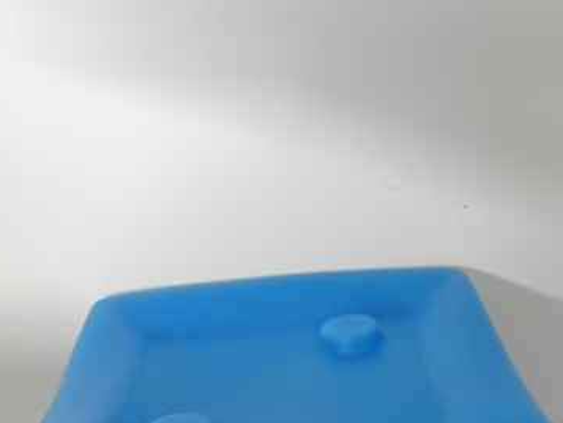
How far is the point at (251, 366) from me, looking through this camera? Roughly 4 inches from the viewpoint.
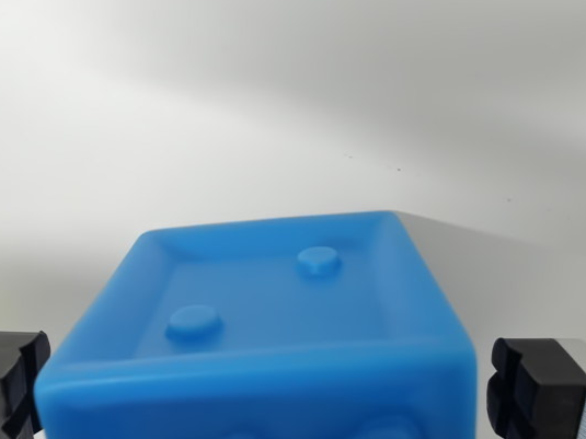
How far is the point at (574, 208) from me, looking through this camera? Roughly 5 inches from the viewpoint.
